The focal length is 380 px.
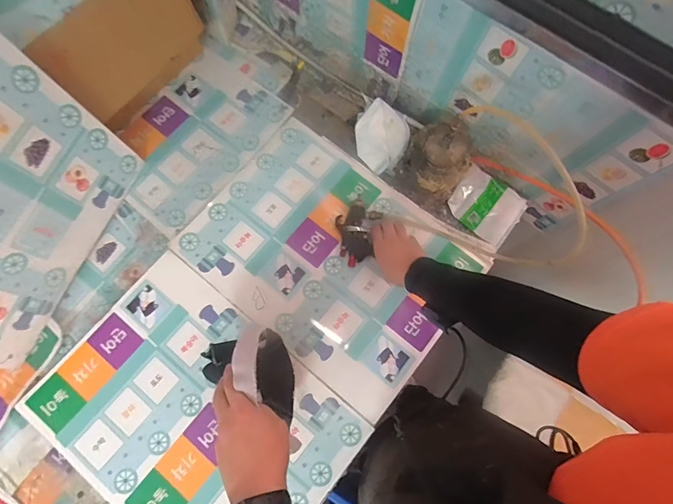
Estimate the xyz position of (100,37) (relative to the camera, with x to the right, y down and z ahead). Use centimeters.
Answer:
(-41.8, -38.0, 68.0)

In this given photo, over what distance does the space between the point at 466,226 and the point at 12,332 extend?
88.9 centimetres

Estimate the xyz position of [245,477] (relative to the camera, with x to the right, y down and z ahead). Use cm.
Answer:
(-9.6, 23.8, 40.6)

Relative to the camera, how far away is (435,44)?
0.662 metres

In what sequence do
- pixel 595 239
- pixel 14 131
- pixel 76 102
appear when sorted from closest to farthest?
1. pixel 14 131
2. pixel 76 102
3. pixel 595 239

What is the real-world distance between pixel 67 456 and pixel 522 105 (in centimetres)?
100.9

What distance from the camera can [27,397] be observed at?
28.30 inches

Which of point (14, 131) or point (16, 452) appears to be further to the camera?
point (16, 452)

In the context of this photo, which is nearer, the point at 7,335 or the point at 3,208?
the point at 3,208

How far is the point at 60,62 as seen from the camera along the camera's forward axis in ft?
2.135

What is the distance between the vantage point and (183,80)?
0.895 metres

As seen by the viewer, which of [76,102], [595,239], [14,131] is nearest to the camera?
[14,131]

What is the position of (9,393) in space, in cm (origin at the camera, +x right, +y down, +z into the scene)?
(-61.2, 26.5, 71.9)

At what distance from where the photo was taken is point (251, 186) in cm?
82.5

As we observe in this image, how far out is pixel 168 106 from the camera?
0.873 meters

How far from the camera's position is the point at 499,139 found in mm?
744

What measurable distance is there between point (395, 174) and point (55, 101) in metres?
0.629

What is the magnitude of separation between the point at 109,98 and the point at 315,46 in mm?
445

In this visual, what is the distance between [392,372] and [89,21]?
0.819 metres

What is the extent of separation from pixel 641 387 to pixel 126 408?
77.2cm

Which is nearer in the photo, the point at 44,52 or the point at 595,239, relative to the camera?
the point at 44,52

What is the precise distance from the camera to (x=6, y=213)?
616 millimetres

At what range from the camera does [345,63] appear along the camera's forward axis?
85.2 cm
